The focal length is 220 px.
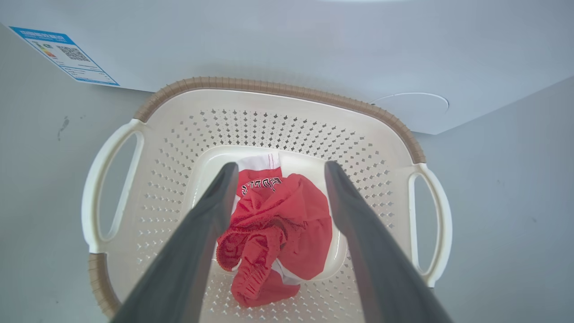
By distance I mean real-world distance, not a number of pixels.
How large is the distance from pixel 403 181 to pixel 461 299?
0.872 feet

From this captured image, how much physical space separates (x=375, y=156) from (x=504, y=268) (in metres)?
0.339

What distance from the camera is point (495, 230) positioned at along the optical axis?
384 millimetres

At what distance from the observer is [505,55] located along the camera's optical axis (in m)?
0.194

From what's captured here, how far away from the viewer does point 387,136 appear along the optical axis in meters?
0.259

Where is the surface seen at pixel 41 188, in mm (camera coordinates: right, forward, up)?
(-387, 328, -53)

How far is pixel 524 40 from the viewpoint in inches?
6.84

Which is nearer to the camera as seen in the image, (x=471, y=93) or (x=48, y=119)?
(x=471, y=93)

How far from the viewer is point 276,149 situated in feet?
1.180

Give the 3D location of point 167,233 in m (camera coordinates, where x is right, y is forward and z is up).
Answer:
(-0.143, 0.261, -0.094)

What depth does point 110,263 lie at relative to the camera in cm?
18.0

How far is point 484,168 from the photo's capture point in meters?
0.419

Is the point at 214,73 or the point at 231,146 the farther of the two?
the point at 231,146

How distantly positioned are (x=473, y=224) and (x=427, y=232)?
0.323ft

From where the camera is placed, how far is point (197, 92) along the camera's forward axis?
9.37 inches

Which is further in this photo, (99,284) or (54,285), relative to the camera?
(54,285)

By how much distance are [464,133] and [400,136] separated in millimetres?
299

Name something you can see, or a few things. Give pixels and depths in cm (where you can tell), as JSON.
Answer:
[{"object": "blue label", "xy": [63, 54]}, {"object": "garment", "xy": [282, 224], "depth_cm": 27.5}]
